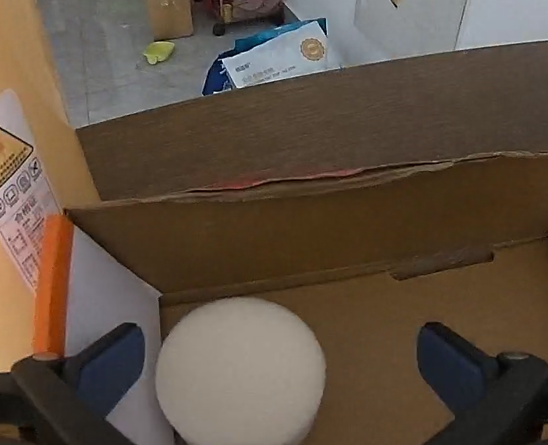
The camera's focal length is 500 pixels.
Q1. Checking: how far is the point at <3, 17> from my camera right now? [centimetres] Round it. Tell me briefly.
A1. Depth: 12 centimeters.

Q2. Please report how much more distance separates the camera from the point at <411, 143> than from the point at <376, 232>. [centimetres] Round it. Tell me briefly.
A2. 8 centimeters more distance.

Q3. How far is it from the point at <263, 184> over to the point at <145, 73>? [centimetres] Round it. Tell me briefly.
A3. It comes to 165 centimeters.

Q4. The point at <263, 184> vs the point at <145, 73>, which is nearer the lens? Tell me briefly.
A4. Closer: the point at <263, 184>

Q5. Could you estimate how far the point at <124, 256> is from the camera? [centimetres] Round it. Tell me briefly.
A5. 19 centimeters from the camera.

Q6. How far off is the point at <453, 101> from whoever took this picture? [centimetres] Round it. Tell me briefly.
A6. Roughly 32 centimeters from the viewpoint.

